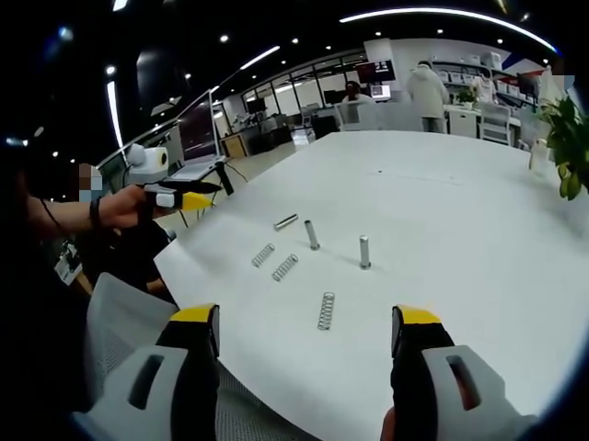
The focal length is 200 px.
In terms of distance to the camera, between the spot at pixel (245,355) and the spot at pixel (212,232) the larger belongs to the spot at pixel (212,232).
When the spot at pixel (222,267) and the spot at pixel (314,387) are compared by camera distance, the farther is the spot at pixel (222,267).
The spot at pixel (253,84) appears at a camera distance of 482.2 cm.
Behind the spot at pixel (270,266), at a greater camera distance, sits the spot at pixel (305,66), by 406.5 cm.
